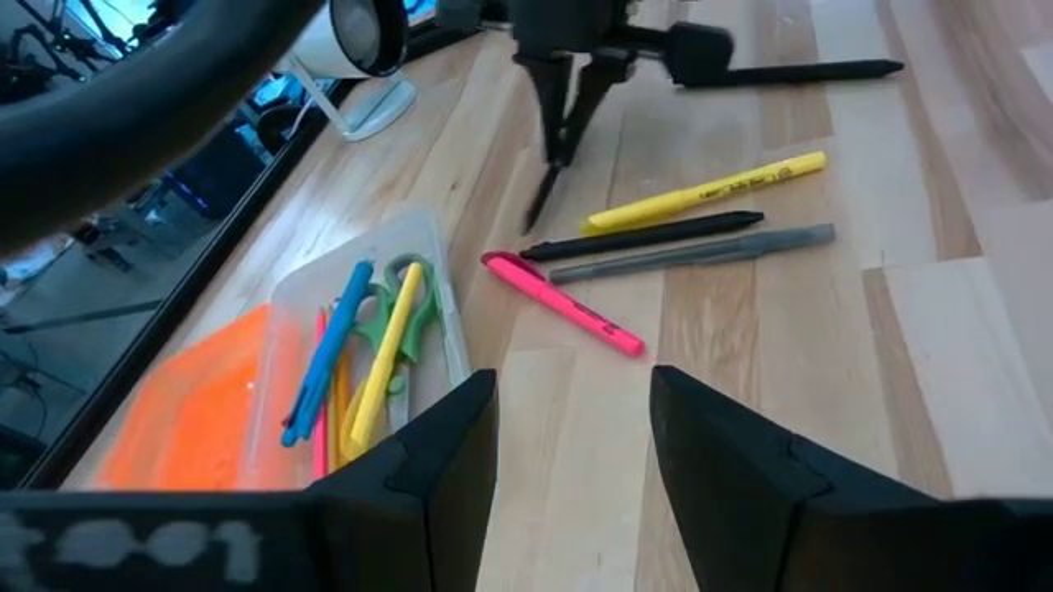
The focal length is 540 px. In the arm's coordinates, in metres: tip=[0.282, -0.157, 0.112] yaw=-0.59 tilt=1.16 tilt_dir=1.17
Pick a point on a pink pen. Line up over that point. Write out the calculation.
Pink pen: at (568, 301)
Spot straight below the gripper: (697, 576)
Offset right in the picture ≈ -0.039 m
Offset up in the picture ≈ 0.145 m
Picture right, in the arm's axes = (cos(yaw), sin(yaw)) = (cos(-0.59), sin(-0.59)) = (0.831, -0.556)
Picture up, in the arm's axes = (-sin(yaw), cos(yaw)) = (0.556, 0.831)
Move = offset right × picture right + offset up × picture up = -0.039 × (0.831, -0.556) + 0.145 × (0.556, 0.831) = (0.048, 0.142) m
Target = tip + move = (0.282, -0.157) + (0.048, 0.142) = (0.330, -0.015) m
Distance to move = √(0.048² + 0.142²) = 0.150 m
Lined up to begin with (within 0.02 m)? 0.150 ≥ 0.02, so no
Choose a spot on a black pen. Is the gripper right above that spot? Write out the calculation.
Black pen: at (649, 239)
Spot straight below the gripper: (697, 576)
Offset right in the picture ≈ 0.012 m, ignoring height (the point only appears left of the landing spot because of the viewpoint)
Offset up in the picture ≈ 0.174 m
Picture right, in the arm's axes = (cos(yaw), sin(yaw)) = (cos(-0.59), sin(-0.59)) = (0.831, -0.556)
Picture up, in the arm's axes = (-sin(yaw), cos(yaw)) = (0.556, 0.831)
Move = offset right × picture right + offset up × picture up = 0.012 × (0.831, -0.556) + 0.174 × (0.556, 0.831) = (0.107, 0.138) m
Target = tip + move = (0.282, -0.157) + (0.107, 0.138) = (0.389, -0.019) m
Distance to move = √(0.107² + 0.138²) = 0.175 m
Lined up (within 0.02 m)? 0.175 ≥ 0.02, so no
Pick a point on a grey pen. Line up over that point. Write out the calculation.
Grey pen: at (708, 252)
Spot straight below the gripper: (697, 576)
Offset right in the picture ≈ 0.040 m
Offset up in the picture ≈ 0.149 m
Picture right, in the arm's axes = (cos(yaw), sin(yaw)) = (cos(-0.59), sin(-0.59)) = (0.831, -0.556)
Picture up, in the arm's axes = (-sin(yaw), cos(yaw)) = (0.556, 0.831)
Move = offset right × picture right + offset up × picture up = 0.040 × (0.831, -0.556) + 0.149 × (0.556, 0.831) = (0.116, 0.102) m
Target = tip + move = (0.282, -0.157) + (0.116, 0.102) = (0.398, -0.055) m
Distance to move = √(0.116² + 0.102²) = 0.154 m
Lined up to begin with (within 0.02 m)? 0.154 ≥ 0.02, so no
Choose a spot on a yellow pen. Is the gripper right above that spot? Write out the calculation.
Yellow pen: at (708, 193)
Spot straight below the gripper: (697, 576)
Offset right in the picture ≈ 0.050 m
Offset up in the picture ≈ 0.191 m
Picture right, in the arm's axes = (cos(yaw), sin(yaw)) = (cos(-0.59), sin(-0.59)) = (0.831, -0.556)
Picture up, in the arm's axes = (-sin(yaw), cos(yaw)) = (0.556, 0.831)
Move = offset right × picture right + offset up × picture up = 0.050 × (0.831, -0.556) + 0.191 × (0.556, 0.831) = (0.148, 0.131) m
Target = tip + move = (0.282, -0.157) + (0.148, 0.131) = (0.430, -0.026) m
Distance to move = √(0.148² + 0.131²) = 0.198 m
Lined up (within 0.02 m)? 0.198 ≥ 0.02, so no
